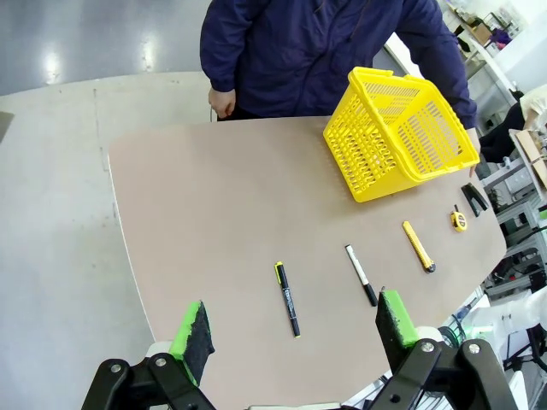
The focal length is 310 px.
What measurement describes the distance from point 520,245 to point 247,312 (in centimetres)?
225.9

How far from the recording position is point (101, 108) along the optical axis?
140.5 centimetres

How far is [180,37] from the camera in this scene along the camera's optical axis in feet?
6.048

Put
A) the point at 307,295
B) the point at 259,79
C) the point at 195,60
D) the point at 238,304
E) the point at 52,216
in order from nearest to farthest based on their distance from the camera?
the point at 238,304 → the point at 307,295 → the point at 259,79 → the point at 52,216 → the point at 195,60

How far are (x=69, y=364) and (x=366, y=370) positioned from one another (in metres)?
1.123

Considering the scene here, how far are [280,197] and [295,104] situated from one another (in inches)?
11.81

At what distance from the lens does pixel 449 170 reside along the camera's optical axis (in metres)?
0.561

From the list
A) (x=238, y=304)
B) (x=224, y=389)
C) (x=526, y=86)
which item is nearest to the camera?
(x=224, y=389)

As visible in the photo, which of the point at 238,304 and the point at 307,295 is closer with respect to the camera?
the point at 238,304

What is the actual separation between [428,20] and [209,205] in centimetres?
70.2

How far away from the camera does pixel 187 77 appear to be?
5.664 feet

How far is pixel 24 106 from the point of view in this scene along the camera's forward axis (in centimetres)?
120.4

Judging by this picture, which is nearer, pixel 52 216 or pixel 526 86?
pixel 52 216

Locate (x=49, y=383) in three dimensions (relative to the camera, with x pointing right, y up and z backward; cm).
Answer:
(-91.4, -66.2, -87.0)

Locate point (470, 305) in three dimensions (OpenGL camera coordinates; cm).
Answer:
(72.5, -32.2, -97.0)

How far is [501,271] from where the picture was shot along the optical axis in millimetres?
2106

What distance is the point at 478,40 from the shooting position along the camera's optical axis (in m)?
2.706

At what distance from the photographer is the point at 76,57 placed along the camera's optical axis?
1.446 metres

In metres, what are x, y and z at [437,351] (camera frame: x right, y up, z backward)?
(0.056, -0.046, -0.092)

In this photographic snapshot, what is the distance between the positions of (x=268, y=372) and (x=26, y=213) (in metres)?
1.295

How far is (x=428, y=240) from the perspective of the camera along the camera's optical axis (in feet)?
2.438

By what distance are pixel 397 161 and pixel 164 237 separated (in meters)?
0.413

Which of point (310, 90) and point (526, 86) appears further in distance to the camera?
point (526, 86)
